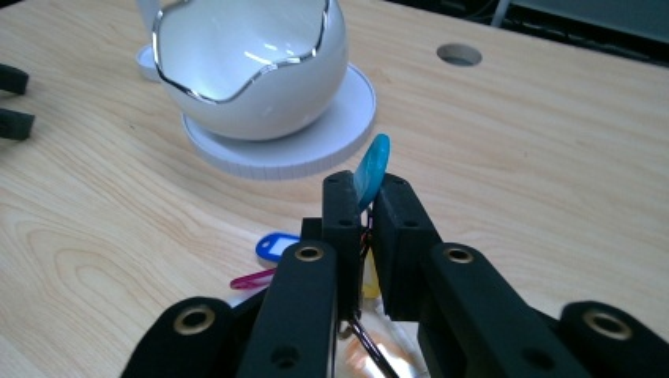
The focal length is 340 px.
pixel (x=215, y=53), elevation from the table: 5.0 centimetres
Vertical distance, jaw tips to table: 10.7 centimetres
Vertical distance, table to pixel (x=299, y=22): 6.9 centimetres
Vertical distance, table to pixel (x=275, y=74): 8.6 centimetres
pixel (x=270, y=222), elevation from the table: 0.0 centimetres
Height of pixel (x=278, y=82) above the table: 8.1 centimetres
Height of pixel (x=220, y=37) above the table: 5.8 centimetres
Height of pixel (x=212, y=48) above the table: 5.3 centimetres
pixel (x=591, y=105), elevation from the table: 0.0 centimetres
